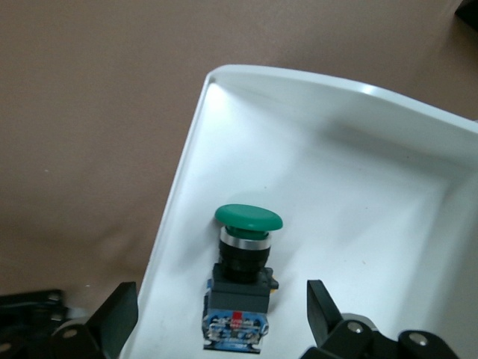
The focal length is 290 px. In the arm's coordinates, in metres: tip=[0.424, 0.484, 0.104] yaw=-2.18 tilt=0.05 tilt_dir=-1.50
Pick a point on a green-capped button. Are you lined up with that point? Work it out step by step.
Green-capped button: at (240, 280)
Spot straight below the gripper: (221, 286)
Gap right in the image: about 0.011 m
Gap up in the image: about 0.004 m
Image right, in the arm's axes = (cos(yaw), sin(yaw)) = (cos(-2.18), sin(-2.18)) = (-0.572, -0.820)
Image up, in the arm's axes = (-sin(yaw), cos(yaw)) = (0.820, -0.572)
Move = gap right * image right + gap up * image up = 0.011 * (-0.572, -0.820) + 0.004 * (0.820, -0.572) = (-0.003, -0.011) m
Goal = tip + move = (0.424, 0.484) + (-0.003, -0.011) = (0.421, 0.473) m
Distance to move = sqrt((-0.003)^2 + (-0.011)^2) = 0.011 m
Lined up (within 0.02 m)? 0.011 < 0.02, so yes
